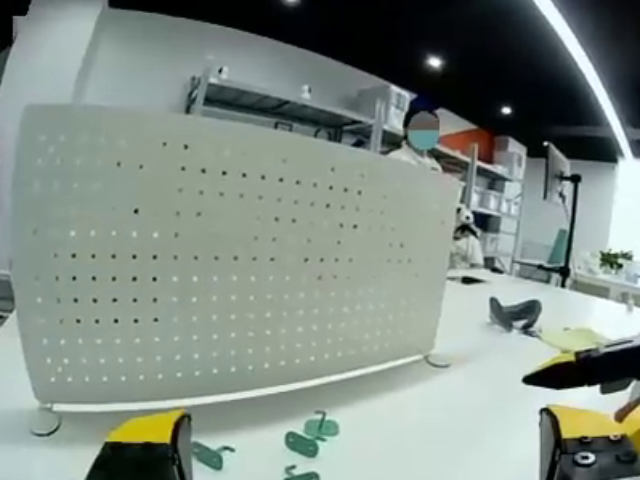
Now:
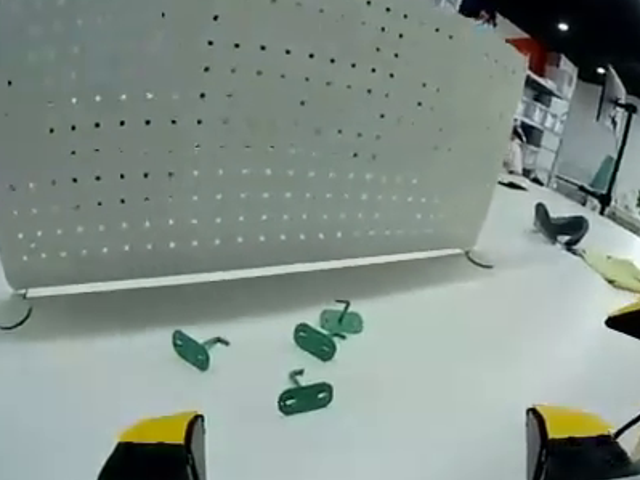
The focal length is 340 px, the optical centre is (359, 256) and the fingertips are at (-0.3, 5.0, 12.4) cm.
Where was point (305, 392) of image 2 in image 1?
out of view
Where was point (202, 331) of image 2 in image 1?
[212, 441]
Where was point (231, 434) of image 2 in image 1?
out of view
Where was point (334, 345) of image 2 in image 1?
[317, 446]
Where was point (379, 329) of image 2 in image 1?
[355, 432]
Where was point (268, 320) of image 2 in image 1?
[263, 430]
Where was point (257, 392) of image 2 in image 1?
out of view
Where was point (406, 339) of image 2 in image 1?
[376, 437]
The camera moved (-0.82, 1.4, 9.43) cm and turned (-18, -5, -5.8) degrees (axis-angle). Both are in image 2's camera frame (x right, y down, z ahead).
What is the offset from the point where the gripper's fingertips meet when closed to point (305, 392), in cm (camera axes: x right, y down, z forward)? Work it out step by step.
In image 1: out of view, so can't triangulate
Estimated depth ~ 23.8 cm
Right of the camera ~ -4.0 cm
Down from the camera ~ 10.2 cm
From the fingertips = (right, down, depth) - fingertips = (-4.0, 10.2, 23.8) - (-0.3, 5.0, 12.4) = (-3.7, 5.2, 11.4) cm
Would the fingertips close on that exact spot? no
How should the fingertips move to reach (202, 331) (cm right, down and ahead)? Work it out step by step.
In image 1: (212, 441)
Lens distortion: too large to triangulate
Estimated depth ~ 29.2 cm
Right of the camera ~ -14.8 cm
Down from the camera ~ 7.1 cm
From the fingertips = (right, down, depth) - fingertips = (-14.8, 7.1, 29.2) - (-0.3, 5.0, 12.4) = (-14.5, 2.1, 16.8) cm
Would the fingertips close on that exact spot? no
